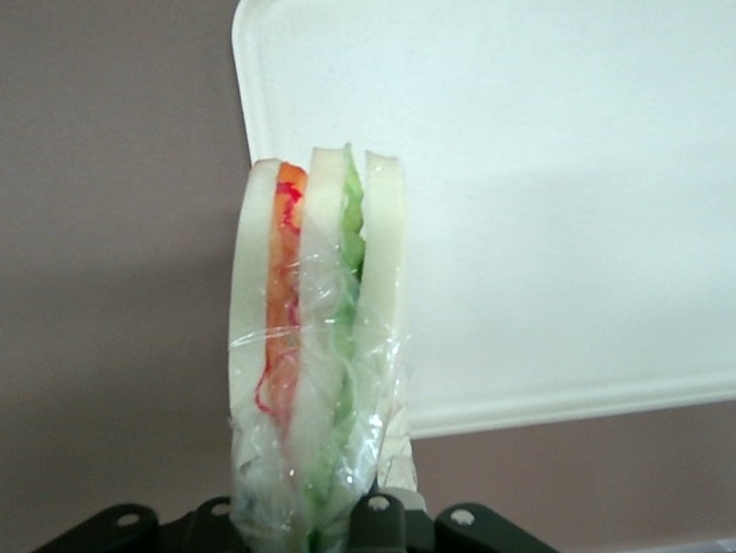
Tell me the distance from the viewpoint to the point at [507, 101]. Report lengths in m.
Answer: 0.288 m.
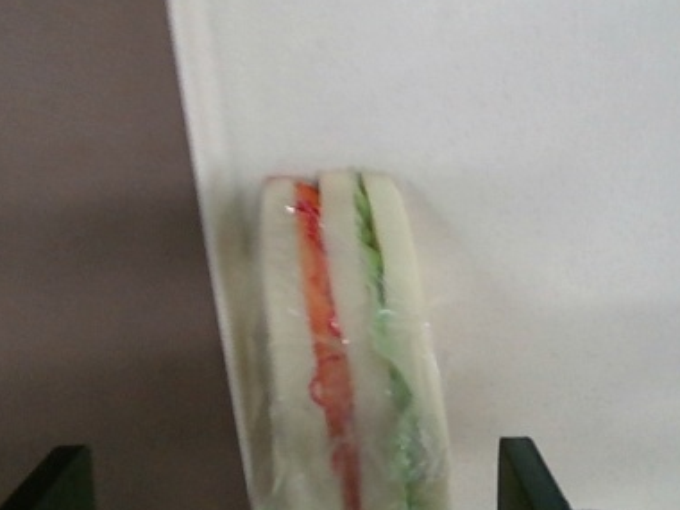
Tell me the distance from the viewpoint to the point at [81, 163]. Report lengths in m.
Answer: 0.263 m.
